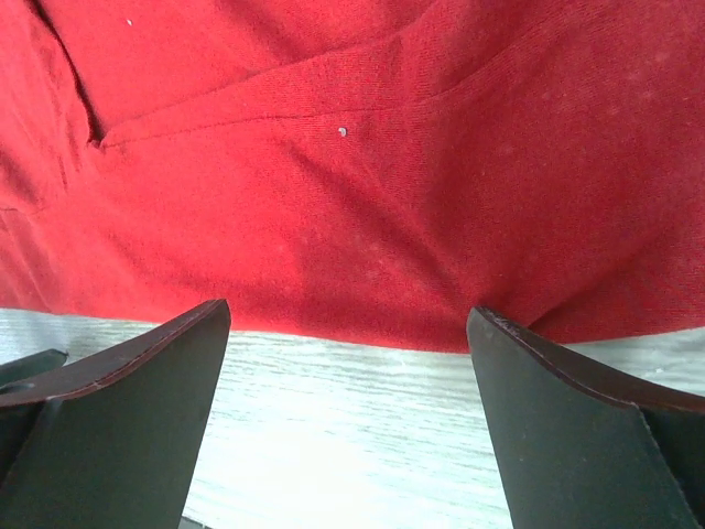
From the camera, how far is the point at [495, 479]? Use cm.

16.4 centimetres

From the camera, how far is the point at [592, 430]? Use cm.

7.3 centimetres

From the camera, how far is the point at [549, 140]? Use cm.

12.2 centimetres

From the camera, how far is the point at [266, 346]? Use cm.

21.3 centimetres

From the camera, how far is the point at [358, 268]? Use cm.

16.8 centimetres

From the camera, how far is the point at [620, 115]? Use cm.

11.1 centimetres

